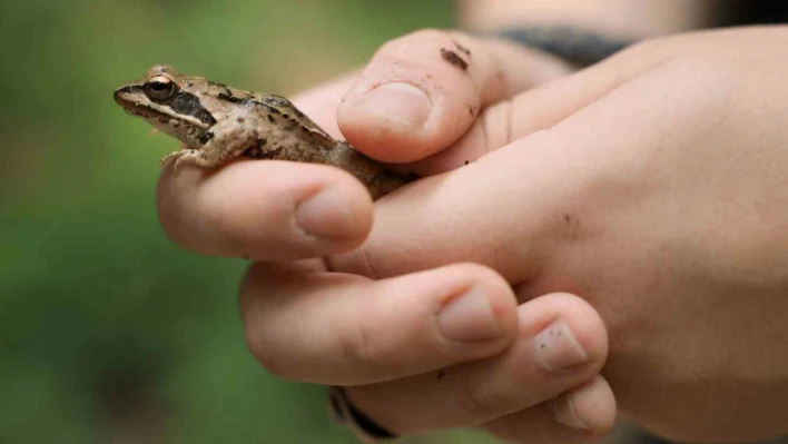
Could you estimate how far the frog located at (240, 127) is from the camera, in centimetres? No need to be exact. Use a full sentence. The frog located at (240, 127) has a depth from the camera of 20 centimetres.
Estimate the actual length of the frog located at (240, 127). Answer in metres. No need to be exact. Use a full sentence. Measured end to end, the frog located at (240, 127) is approximately 0.07 metres.
